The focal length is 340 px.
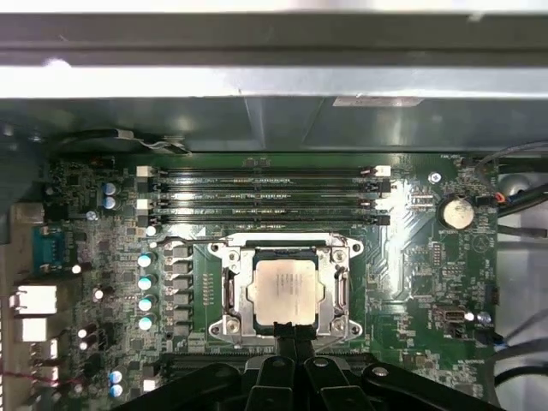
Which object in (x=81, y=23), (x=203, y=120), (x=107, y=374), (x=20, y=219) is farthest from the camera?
(x=107, y=374)

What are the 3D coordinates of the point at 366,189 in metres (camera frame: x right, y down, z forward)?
(0.061, -0.013, 0.222)

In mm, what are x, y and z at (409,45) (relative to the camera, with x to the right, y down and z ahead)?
(31, -37, 76)

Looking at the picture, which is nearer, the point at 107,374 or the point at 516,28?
the point at 516,28

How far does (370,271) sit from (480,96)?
16.7 centimetres

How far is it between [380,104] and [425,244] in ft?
0.453

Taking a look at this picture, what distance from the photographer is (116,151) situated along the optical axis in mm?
221

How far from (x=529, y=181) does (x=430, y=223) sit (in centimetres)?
8.6

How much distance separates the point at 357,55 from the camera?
0.077m

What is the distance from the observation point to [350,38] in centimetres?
7.6

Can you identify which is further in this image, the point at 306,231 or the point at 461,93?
the point at 306,231

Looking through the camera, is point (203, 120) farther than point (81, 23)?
Yes

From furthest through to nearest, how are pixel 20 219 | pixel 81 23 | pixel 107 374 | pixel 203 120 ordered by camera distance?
pixel 107 374
pixel 20 219
pixel 203 120
pixel 81 23

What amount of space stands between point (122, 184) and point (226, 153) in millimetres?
73

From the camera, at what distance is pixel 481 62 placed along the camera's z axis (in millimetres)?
77

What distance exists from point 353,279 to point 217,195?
107 mm

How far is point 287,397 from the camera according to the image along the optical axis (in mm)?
90

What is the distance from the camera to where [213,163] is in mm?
226

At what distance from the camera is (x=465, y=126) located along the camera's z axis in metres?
0.152

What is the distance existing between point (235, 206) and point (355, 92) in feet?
0.519

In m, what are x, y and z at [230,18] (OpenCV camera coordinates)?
(-0.010, -0.043, 0.075)

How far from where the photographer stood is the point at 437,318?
0.756ft

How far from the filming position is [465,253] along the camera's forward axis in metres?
0.229
